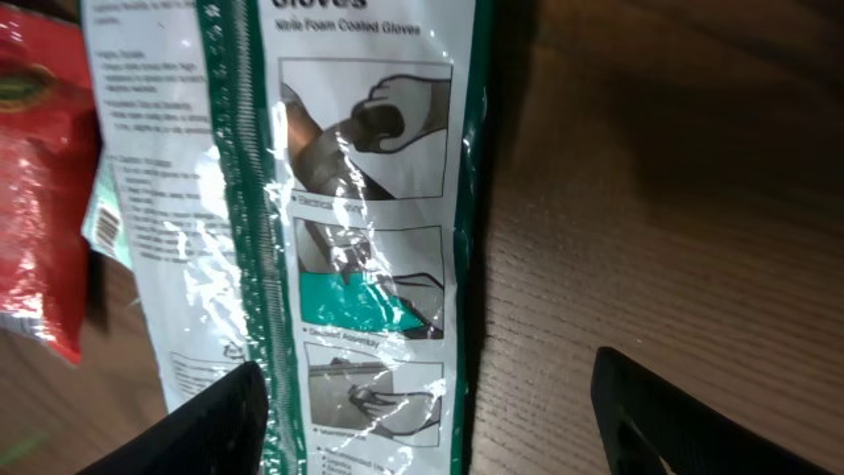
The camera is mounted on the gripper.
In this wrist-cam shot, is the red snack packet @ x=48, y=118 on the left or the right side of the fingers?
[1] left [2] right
1
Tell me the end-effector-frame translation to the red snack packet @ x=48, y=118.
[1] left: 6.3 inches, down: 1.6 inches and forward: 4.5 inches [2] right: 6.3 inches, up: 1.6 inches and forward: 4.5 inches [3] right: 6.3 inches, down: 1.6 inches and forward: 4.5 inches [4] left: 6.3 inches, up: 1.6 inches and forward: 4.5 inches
4
